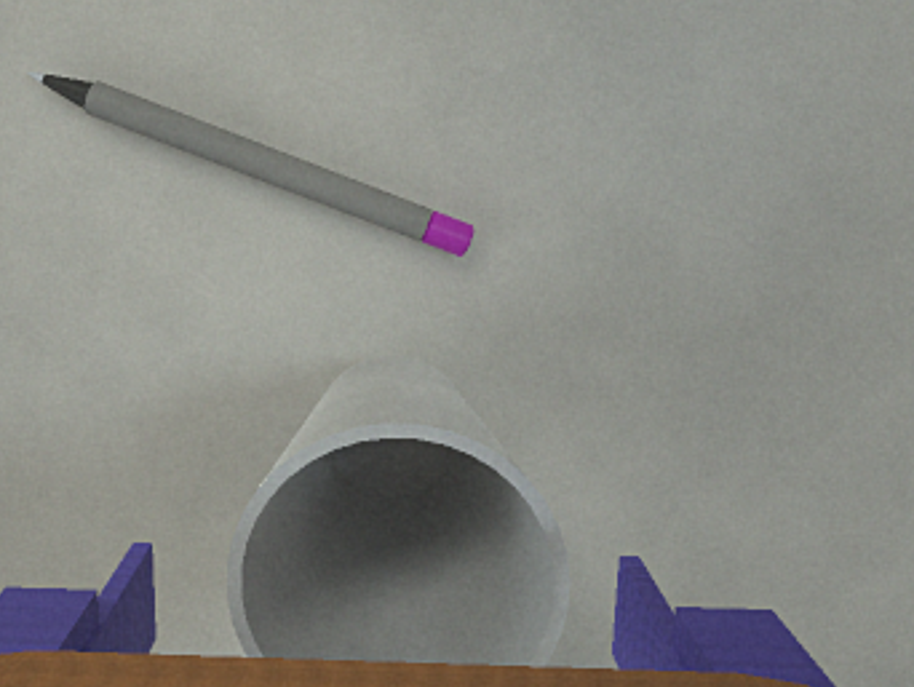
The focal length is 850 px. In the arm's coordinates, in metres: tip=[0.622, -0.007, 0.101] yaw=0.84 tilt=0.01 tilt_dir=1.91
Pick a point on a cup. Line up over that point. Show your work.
Cup: pixel (396, 535)
Spot straight below the gripper: (383, 408)
Error right in the picture ≈ 0.004 m
Error up in the picture ≈ -0.031 m
Picture right, in the arm's axes = (cos(yaw), sin(yaw)) = (cos(0.84), sin(0.84)) = (0.667, 0.745)
Picture up, in the arm's axes = (-sin(yaw), cos(yaw)) = (-0.745, 0.667)
Move = error right × picture right + error up × picture up = 0.004 × (0.667, 0.745) + (-0.031) × (-0.745, 0.667) = (0.026, -0.018) m
Goal = tip + move = (0.622, -0.007) + (0.026, -0.018) = (0.648, -0.025) m
Length of the move = √(0.026² + (-0.018)²) = 0.032 m
Already lined up (within 0.02 m)? 0.032 ≥ 0.02, so no
